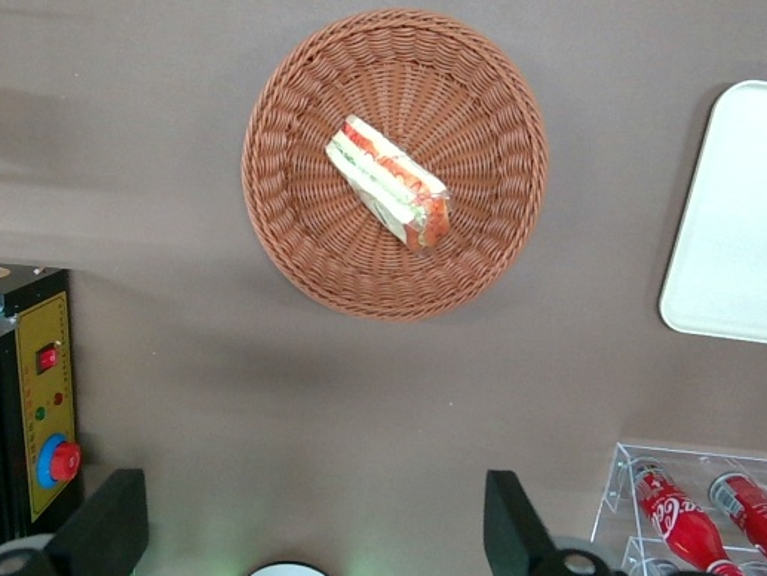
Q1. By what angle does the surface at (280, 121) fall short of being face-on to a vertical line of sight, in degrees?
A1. 57

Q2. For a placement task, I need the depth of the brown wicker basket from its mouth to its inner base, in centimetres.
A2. 4.8

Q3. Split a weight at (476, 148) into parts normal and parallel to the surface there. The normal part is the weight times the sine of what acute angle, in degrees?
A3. 88

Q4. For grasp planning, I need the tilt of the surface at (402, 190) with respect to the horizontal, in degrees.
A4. 45

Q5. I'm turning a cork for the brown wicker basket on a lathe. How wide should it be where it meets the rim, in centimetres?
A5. 27.4

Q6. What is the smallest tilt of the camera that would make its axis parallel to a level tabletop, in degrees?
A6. 76

